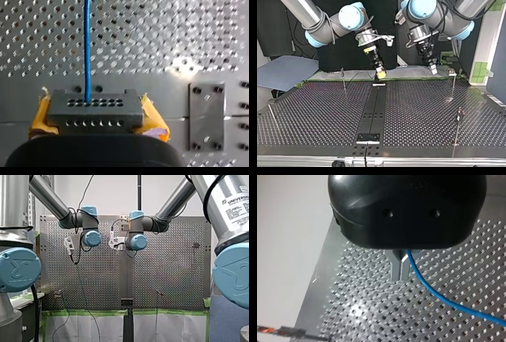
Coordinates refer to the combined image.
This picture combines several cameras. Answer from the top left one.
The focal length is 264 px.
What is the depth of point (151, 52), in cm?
38.0
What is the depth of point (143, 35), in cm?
38.0
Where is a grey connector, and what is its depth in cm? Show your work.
Pixel: (95, 109)
Endpoints: (48, 111), (142, 111)
Span in pixels = 142 - 48 = 94 px
Real span ~ 4.3 cm
Distance from the camera = focal length * real span / span in pixels = 264 * 4.3 / 94 = 12.1 cm
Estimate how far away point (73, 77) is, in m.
0.383
